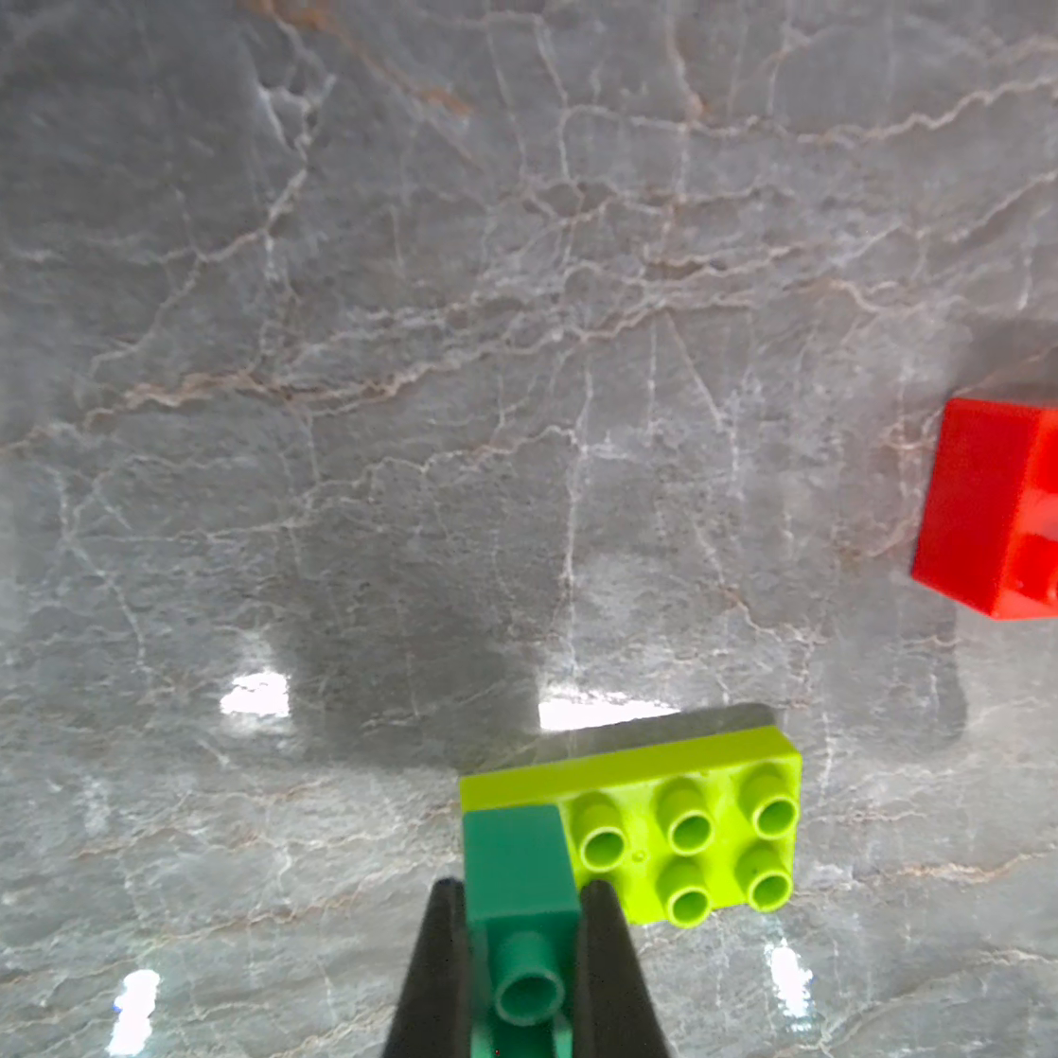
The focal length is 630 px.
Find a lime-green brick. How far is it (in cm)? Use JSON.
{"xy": [678, 818], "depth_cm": 10.6}
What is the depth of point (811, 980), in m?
0.146
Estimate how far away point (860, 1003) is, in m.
0.152
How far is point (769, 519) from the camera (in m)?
0.108
